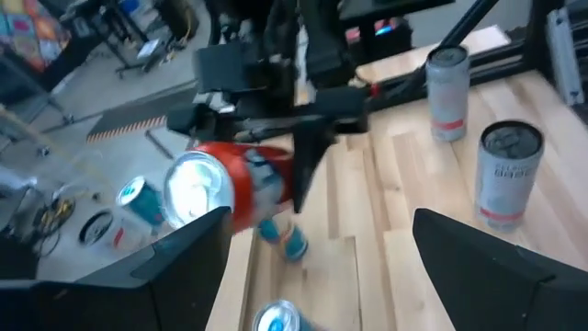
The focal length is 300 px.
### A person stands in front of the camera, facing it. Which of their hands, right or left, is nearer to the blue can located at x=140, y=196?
Right.

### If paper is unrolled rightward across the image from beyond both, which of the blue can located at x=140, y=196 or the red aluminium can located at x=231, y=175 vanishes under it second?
The red aluminium can.

